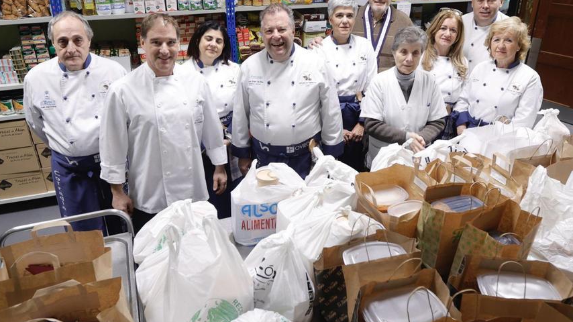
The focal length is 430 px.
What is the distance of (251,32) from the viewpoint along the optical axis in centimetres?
381

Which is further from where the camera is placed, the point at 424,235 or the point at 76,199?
the point at 76,199

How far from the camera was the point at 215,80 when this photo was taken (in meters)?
2.80

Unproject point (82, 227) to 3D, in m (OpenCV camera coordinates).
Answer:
(-1.26, 0.41, 2.63)

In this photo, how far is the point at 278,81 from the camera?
2.43m

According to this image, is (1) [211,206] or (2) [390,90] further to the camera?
(2) [390,90]

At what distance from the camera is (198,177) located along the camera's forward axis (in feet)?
7.58

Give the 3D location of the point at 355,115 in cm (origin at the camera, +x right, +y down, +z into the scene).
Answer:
(50, -33, 308)

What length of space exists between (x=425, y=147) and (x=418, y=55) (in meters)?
0.52

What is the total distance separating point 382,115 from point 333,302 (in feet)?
5.06

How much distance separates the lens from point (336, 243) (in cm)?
131

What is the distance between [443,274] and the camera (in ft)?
4.52

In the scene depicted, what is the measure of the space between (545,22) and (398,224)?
5.35 m

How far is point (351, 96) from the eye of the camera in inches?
121

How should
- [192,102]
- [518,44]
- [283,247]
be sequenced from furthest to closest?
[518,44], [192,102], [283,247]

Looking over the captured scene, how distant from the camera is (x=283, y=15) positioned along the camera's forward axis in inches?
89.7

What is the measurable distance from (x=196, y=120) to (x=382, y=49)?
175 centimetres

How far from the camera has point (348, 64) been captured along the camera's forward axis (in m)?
2.98

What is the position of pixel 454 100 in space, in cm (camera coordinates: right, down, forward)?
(118, -42, 300)

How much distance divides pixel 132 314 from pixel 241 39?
9.40 ft

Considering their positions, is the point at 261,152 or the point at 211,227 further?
the point at 261,152

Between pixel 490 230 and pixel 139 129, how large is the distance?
5.19ft

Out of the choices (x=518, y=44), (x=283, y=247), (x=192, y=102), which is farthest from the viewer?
(x=518, y=44)
